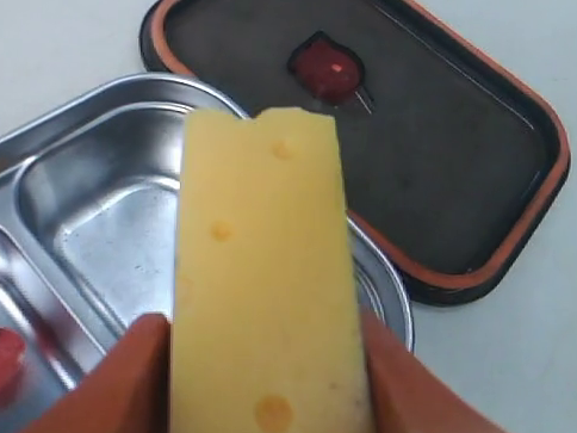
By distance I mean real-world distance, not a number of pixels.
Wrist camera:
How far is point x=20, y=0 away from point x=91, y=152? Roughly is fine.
129 mm
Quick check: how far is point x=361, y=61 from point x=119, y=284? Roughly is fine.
176 mm
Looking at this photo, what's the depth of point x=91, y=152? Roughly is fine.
222 mm
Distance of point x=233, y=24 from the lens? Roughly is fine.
316 mm
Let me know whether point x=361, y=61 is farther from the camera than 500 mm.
No
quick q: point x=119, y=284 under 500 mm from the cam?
Yes
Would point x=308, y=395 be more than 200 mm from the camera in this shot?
No
